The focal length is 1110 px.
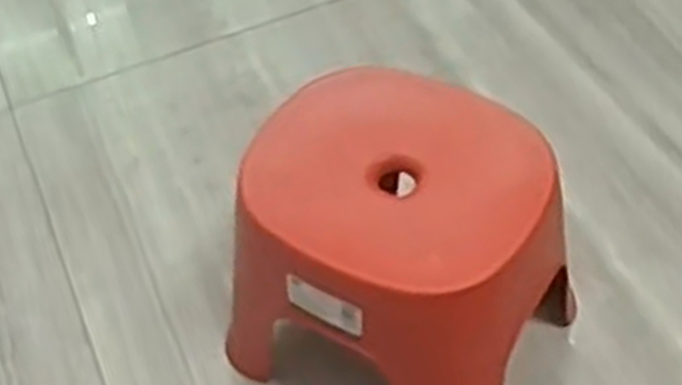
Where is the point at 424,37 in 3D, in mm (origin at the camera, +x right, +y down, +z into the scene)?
(89, -165, 1176)

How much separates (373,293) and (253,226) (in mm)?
104

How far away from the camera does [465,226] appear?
753 mm

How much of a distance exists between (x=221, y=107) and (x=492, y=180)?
16.22 inches

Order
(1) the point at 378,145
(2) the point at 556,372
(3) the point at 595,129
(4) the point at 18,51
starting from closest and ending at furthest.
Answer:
(1) the point at 378,145 → (2) the point at 556,372 → (3) the point at 595,129 → (4) the point at 18,51

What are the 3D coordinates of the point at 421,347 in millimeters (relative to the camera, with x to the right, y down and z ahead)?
(55, 105, 753)

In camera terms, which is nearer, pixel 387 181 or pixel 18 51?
pixel 387 181

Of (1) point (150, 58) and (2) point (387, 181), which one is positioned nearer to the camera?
(2) point (387, 181)

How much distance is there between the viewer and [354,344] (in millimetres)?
768

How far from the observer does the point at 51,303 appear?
96.5cm

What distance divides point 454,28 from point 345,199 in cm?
46.3

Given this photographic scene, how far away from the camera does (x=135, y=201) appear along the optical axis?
1.04 m

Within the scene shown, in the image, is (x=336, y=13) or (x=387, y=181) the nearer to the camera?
(x=387, y=181)

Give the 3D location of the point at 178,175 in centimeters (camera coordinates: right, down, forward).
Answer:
(-15.5, -1.6, 105.6)

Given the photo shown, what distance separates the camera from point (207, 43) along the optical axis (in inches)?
46.36

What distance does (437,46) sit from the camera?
116.5 centimetres

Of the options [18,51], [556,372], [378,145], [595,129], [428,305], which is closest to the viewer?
[428,305]

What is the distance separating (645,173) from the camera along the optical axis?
103.2cm

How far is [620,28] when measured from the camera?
45.75 inches

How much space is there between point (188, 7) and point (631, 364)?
623 millimetres

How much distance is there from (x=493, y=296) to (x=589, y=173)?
1.089 feet

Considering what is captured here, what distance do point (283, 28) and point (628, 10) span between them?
369mm

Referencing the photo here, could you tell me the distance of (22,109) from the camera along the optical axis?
111.9 cm
